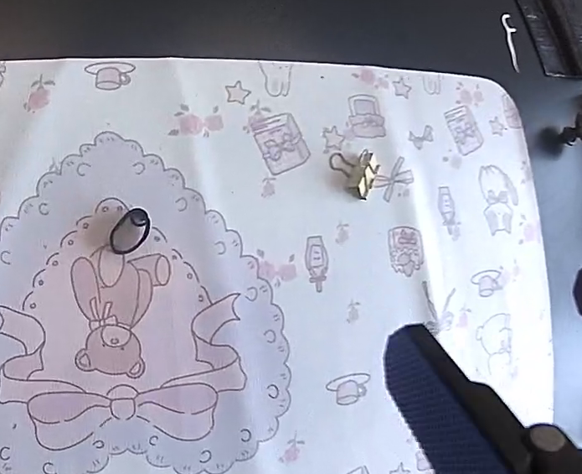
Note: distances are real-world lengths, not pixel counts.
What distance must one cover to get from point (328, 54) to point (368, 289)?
190mm

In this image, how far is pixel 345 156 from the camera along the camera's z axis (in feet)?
1.29

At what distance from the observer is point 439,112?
0.44 metres

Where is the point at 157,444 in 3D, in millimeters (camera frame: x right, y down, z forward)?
(-81, 138, 312)

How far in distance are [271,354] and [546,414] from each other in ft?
0.99

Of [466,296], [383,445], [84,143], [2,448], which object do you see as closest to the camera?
[2,448]

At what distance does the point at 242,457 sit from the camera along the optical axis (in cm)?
33.2

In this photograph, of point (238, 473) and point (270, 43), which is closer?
point (238, 473)

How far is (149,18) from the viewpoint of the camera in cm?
35.2

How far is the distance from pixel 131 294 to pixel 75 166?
3.69 inches

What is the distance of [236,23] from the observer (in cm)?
37.9

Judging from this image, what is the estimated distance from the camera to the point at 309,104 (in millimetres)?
390

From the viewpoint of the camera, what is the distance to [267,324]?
1.153ft

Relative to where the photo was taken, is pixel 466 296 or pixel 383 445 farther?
pixel 466 296

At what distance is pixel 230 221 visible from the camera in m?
0.35

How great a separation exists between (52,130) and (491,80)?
412mm

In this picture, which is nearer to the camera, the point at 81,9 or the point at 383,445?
the point at 81,9

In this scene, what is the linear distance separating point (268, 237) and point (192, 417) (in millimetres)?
134

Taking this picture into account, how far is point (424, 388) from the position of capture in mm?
104

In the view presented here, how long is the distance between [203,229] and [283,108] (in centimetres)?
11.3

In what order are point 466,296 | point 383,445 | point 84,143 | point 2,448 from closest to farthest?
point 2,448
point 84,143
point 383,445
point 466,296

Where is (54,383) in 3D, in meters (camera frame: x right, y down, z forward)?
(-0.145, 0.097, 0.292)

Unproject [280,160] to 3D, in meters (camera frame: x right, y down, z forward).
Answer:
(-0.007, -0.055, 0.373)
